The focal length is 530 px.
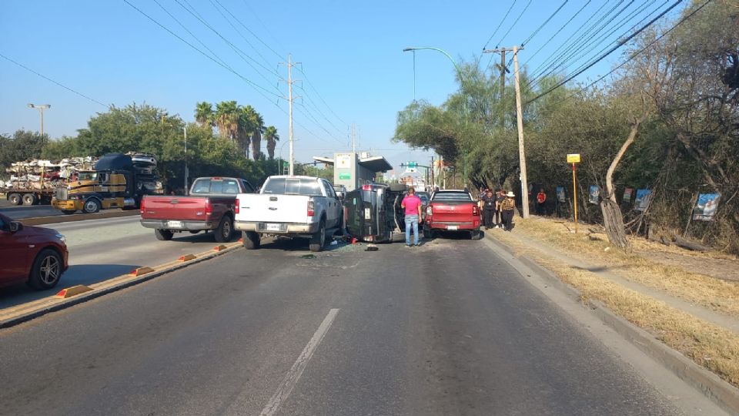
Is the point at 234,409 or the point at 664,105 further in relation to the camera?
the point at 664,105

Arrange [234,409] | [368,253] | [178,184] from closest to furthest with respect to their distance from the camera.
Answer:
[234,409]
[368,253]
[178,184]

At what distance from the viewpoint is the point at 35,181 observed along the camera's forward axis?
38.3 metres

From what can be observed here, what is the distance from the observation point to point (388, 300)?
27.1 ft

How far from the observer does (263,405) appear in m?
4.28

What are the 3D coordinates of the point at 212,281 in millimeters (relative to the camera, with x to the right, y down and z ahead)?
(-2869, 1340, 9594)

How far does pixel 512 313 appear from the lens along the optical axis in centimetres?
755

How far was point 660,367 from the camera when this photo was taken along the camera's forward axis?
5328 millimetres

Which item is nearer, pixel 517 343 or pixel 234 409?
pixel 234 409

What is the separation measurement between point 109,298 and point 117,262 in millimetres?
3793

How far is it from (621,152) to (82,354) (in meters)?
14.6

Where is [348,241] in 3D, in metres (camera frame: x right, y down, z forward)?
(-0.67, 1.06, 16.70)

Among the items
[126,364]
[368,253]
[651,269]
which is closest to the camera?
[126,364]

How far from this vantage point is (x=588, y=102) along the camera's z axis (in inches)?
781

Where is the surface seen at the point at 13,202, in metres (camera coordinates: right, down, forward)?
(-26.17, -0.42, 38.69)

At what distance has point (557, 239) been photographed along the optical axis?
16.3 m

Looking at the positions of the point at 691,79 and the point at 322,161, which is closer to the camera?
the point at 691,79

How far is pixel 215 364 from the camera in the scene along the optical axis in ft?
17.2

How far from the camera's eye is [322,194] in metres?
14.8

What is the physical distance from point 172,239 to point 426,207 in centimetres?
856

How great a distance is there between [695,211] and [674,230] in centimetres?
161

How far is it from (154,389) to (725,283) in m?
9.47

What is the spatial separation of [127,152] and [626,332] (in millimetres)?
47254
